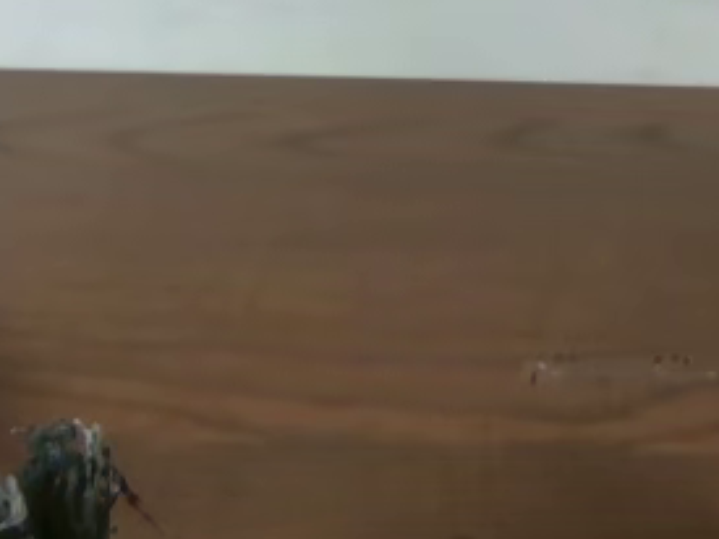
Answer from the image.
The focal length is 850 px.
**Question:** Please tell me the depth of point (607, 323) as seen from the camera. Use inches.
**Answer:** 14.7in.

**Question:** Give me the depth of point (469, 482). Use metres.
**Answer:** 0.309m.

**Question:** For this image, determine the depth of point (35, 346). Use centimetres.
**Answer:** 39.2cm.

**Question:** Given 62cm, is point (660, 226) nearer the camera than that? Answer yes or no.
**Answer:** Yes.

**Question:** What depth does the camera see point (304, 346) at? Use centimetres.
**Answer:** 37.8cm.

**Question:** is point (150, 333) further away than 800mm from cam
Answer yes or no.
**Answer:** No.

